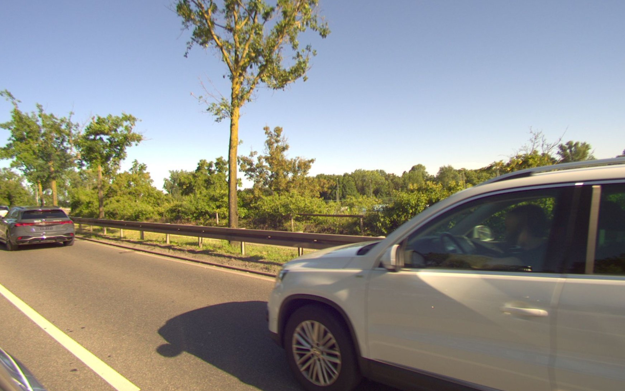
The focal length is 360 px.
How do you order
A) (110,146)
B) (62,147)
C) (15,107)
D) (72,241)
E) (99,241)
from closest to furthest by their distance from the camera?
(72,241) < (99,241) < (110,146) < (15,107) < (62,147)

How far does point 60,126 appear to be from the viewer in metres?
25.5

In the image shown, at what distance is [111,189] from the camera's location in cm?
3369

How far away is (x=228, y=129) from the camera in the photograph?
1002 cm

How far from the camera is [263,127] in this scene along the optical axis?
18.1m

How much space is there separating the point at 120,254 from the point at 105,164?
33.6 feet

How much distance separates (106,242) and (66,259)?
12.2 ft

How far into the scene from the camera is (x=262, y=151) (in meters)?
18.7

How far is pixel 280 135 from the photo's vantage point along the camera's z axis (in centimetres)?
1830

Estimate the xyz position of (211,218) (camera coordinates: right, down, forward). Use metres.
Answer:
(-4.98, 1.07, 17.16)

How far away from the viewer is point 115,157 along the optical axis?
65.3 feet

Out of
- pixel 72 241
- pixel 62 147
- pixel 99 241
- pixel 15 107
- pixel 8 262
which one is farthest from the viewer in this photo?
pixel 62 147

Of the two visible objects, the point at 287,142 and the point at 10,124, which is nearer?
the point at 287,142

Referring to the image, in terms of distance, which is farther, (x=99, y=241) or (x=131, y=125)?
(x=131, y=125)

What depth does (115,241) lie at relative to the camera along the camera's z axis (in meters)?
12.8

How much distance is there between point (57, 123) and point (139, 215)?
1017 cm

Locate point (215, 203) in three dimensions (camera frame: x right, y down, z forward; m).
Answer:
(-5.01, 0.39, 17.86)

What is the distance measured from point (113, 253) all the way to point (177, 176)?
2000 cm

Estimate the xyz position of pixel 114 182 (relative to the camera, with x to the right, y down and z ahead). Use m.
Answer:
(-18.60, -1.18, 32.76)

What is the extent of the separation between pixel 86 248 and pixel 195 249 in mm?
4939

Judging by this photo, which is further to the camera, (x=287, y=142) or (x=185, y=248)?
(x=287, y=142)

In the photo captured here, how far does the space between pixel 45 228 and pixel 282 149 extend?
35.7 feet

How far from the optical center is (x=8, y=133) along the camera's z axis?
24.5 meters
